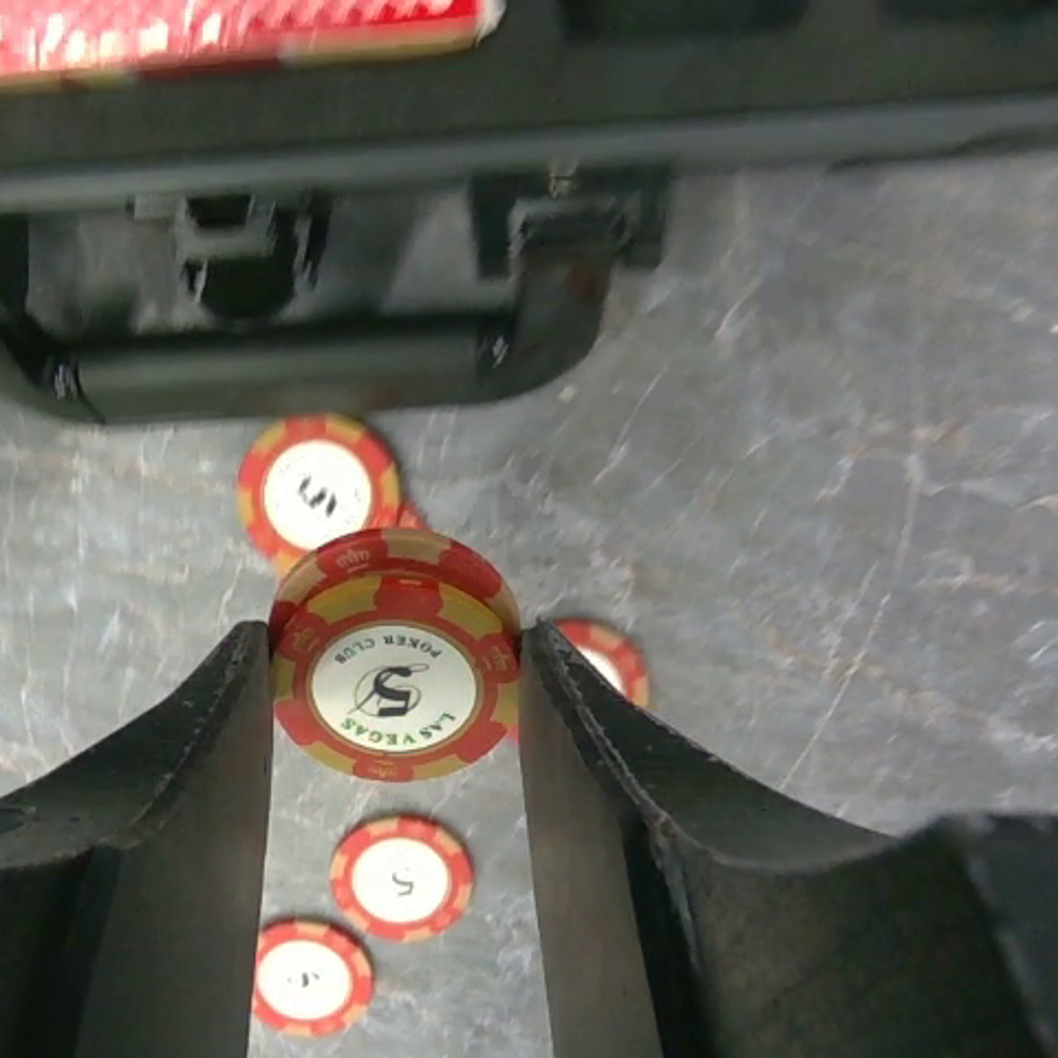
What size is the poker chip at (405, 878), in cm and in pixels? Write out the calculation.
True size: about 3.9 cm
Opposite edges: (331, 878), (472, 878)
Apparent size = 472 - 331 = 141 px
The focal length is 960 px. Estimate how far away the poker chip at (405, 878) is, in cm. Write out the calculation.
Depth = focal length * true size / apparent size = 960 * 3.9 / 141 = 26.6 cm
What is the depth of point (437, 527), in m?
0.240
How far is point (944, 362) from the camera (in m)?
0.223
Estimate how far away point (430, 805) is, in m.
0.262
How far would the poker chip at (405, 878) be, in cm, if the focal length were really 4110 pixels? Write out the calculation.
Depth = focal length * true size / apparent size = 4110 * 3.9 / 141 = 113.7 cm
